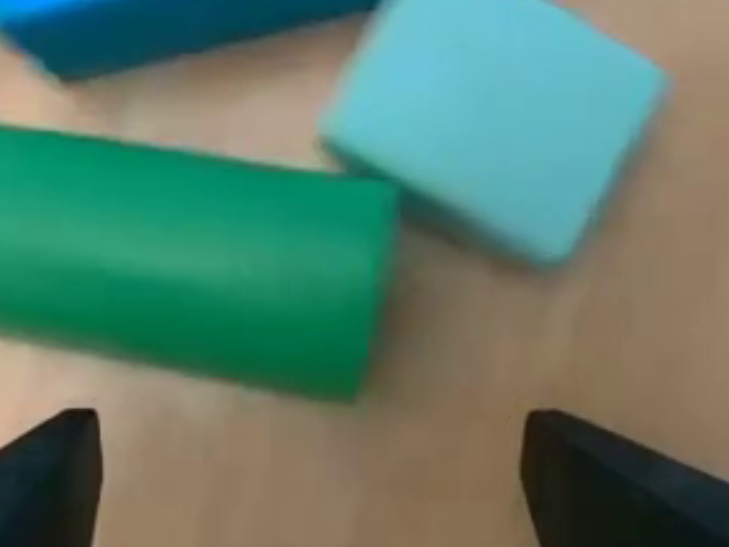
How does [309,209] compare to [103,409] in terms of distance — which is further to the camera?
[103,409]

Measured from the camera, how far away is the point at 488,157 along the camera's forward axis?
0.110 m

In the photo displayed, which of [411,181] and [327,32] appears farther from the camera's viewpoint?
[327,32]

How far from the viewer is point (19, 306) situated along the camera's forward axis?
9.9 cm

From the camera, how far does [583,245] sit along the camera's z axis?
0.414ft

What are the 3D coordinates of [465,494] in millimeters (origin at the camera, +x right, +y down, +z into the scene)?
(14, 32, 123)

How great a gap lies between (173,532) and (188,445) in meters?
0.013

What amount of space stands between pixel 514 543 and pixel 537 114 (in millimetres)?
60

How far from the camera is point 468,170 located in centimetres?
10.9

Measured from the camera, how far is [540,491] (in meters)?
0.103

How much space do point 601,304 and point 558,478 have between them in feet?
0.115

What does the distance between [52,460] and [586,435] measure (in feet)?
0.198

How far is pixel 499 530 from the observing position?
122mm

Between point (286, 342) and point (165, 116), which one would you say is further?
point (165, 116)

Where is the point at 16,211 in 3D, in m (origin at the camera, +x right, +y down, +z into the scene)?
(-0.043, -0.008, 0.099)

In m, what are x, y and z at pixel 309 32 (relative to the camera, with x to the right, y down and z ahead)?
(-0.009, -0.037, 0.129)

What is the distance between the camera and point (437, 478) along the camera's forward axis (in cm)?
12.3

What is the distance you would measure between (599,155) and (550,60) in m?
0.013

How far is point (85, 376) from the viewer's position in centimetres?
12.4

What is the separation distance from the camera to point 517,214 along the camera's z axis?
0.110 m

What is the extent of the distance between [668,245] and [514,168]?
0.100 feet
